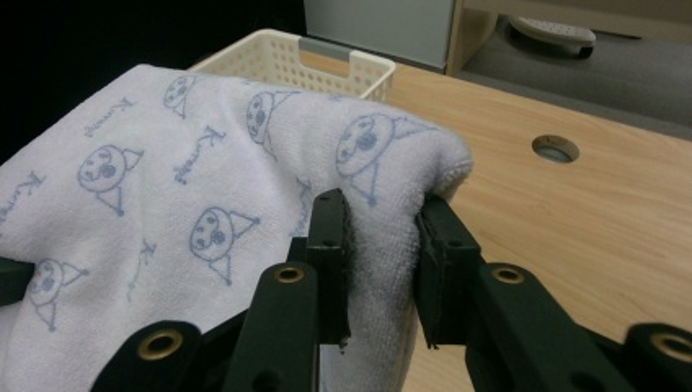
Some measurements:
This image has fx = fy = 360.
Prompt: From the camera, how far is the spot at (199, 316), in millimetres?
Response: Approx. 116 mm

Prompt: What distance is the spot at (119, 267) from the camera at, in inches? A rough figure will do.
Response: Approx. 5 in

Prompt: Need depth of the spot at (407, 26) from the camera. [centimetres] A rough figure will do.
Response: Approx. 145 cm

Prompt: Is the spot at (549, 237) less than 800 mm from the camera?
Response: Yes

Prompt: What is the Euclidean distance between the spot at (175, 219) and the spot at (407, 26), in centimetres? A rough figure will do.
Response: Approx. 153 cm

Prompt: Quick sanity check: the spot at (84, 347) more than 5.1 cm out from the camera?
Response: Yes

